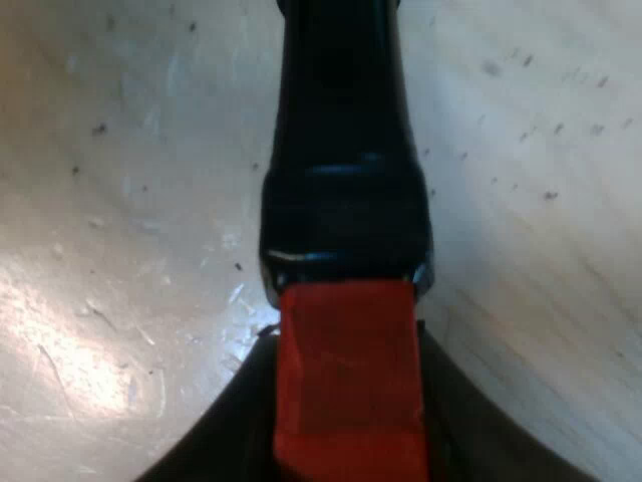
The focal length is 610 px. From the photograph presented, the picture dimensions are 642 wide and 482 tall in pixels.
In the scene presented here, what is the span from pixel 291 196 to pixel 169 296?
0.210 feet

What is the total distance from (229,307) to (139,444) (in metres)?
0.036

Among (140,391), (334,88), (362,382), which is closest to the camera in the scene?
(362,382)

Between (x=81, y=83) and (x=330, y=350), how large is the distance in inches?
4.30

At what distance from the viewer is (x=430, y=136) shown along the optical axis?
0.154 m

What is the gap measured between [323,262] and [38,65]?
0.362 ft

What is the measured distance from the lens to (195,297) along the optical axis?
0.477ft

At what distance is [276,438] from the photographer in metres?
0.081

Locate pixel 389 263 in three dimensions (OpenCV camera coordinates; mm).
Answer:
(9, 2, 89)

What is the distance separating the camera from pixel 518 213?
151 millimetres

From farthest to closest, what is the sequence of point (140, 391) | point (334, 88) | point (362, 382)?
point (140, 391), point (334, 88), point (362, 382)

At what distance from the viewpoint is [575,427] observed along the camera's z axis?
0.463ft

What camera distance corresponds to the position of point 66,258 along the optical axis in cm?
14.7

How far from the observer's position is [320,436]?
80mm

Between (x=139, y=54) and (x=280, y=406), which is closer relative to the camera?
(x=280, y=406)

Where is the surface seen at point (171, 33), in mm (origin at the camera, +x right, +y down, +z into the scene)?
(-41, -56, 158)

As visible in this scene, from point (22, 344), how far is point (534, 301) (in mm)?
120

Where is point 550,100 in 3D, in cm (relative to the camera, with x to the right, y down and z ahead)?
(5.6, -3.8, 15.7)

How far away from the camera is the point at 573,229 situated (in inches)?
5.92

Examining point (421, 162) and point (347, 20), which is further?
point (421, 162)

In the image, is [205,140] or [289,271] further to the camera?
[205,140]

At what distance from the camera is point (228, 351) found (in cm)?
14.3

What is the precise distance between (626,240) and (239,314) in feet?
0.312
